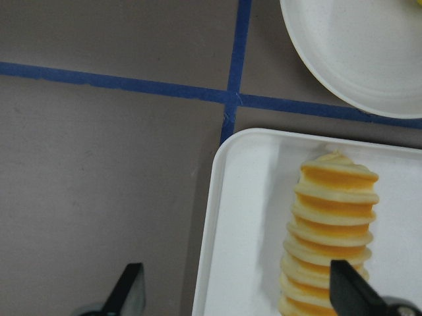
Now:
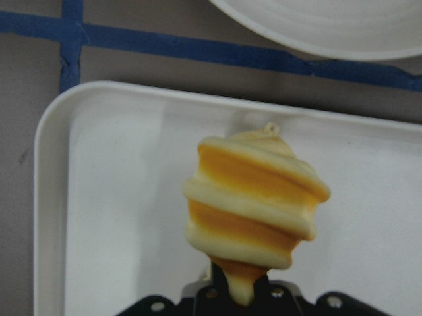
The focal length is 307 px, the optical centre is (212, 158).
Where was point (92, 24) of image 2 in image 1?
[245, 94]
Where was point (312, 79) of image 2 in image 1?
[371, 124]
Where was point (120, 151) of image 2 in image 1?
[256, 168]
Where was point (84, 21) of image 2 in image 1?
[240, 92]
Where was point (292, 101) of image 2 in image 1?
[359, 137]
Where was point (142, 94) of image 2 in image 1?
[275, 134]
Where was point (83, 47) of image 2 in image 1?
[238, 107]
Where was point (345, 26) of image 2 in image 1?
[393, 96]
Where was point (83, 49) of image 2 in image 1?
[238, 108]
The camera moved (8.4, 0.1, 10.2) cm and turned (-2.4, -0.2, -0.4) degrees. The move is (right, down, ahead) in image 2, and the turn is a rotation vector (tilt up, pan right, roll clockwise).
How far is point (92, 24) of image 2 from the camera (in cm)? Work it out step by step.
In image 1: (245, 94)
Lens distortion: small
Without the rotation = (245, 94) rotated by (2.4, 0.2, 0.4) degrees = (247, 81)
Parallax in x = 247 - 92 = 155 px
Pixels from centre = 247 - 212 = 35 px
Depth = (focal length × move right - pixels from centre × move ahead) / parallax = (307 × 8.4 - 35 × 10.2) / 155 = (2578.8 - 357) / 155 = 2221.8 / 155 = 14.3 cm
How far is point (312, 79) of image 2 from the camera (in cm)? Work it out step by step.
In image 1: (371, 124)
Lens distortion: small
Without the rotation = (371, 124) rotated by (2.4, 0.2, 0.4) degrees = (374, 112)
Parallax in x = 374 - 312 = 62 px
Pixels from centre = 374 - 212 = 162 px
Depth = (focal length × move right - pixels from centre × move ahead) / parallax = (307 × 8.4 - 162 × 10.2) / 62 = (2578.8 - 1652.4) / 62 = 926.4 / 62 = 14.9 cm
